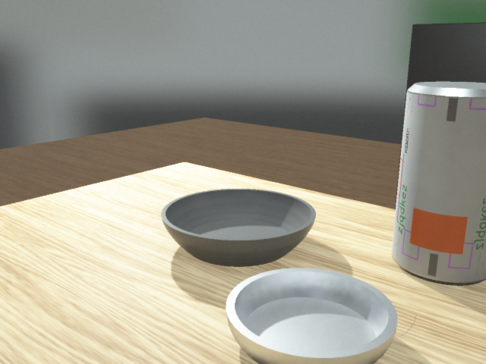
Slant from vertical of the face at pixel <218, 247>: 23 deg
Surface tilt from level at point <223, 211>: 51 deg
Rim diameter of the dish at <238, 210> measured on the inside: 10.8 centimeters
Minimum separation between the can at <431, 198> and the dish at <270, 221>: 5.4 centimeters
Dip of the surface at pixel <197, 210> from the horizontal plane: 57 deg
